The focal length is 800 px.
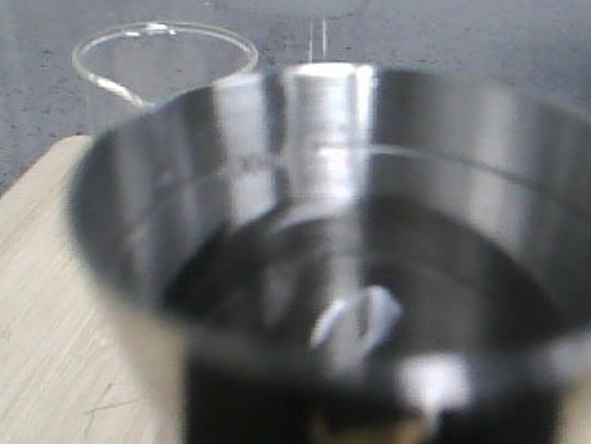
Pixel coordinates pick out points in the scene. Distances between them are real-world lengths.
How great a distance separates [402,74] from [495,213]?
0.076 ft

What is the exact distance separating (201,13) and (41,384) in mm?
327

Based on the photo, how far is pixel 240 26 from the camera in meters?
0.469

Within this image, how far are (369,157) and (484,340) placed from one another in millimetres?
31

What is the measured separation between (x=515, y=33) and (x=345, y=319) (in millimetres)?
401

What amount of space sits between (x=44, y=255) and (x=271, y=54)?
0.221 meters

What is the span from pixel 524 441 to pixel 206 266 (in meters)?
0.050

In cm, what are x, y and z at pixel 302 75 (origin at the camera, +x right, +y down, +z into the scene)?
(0.1, -2.0, 10.9)

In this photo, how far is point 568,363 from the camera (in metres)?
0.124

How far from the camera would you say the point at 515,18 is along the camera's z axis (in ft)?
1.639

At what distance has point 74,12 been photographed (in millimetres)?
478

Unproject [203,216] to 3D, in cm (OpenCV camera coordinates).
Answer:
(-1.2, -0.1, 10.8)

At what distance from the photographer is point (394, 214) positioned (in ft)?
0.382

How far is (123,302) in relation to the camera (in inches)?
3.96

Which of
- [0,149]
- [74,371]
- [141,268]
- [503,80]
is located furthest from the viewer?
[503,80]

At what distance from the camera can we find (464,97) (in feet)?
0.353

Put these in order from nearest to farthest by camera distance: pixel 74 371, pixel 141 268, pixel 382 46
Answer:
pixel 141 268, pixel 74 371, pixel 382 46

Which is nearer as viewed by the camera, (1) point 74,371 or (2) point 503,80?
(1) point 74,371

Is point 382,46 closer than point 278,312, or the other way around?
point 278,312

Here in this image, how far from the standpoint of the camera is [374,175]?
0.379 feet

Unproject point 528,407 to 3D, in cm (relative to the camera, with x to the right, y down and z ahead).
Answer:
(2.4, 1.9, 8.2)

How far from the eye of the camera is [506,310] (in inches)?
4.50
